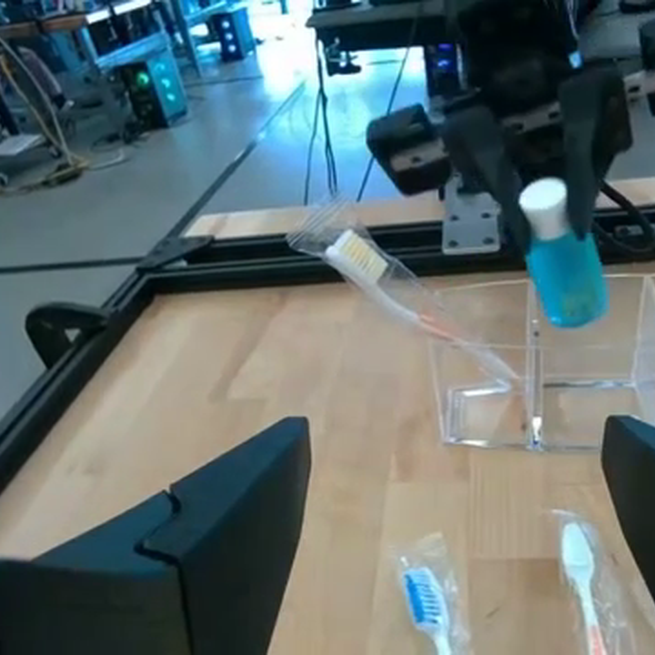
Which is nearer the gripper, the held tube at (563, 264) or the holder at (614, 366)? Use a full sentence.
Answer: If you compare the holder at (614, 366) and the held tube at (563, 264), the one nearest the gripper jaws is the held tube.
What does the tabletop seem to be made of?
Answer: Light-coloured wood
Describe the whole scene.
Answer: A robot workspace has a work surface with wrapped toothbrushes and a clear divided container on it. Another black robot arm holds a small bottle of blue liquid above the container. Behind the table is a grey floor with desks and lit-up computers.
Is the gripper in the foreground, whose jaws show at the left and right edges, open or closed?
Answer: Open
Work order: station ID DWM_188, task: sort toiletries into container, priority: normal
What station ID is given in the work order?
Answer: DWM_188
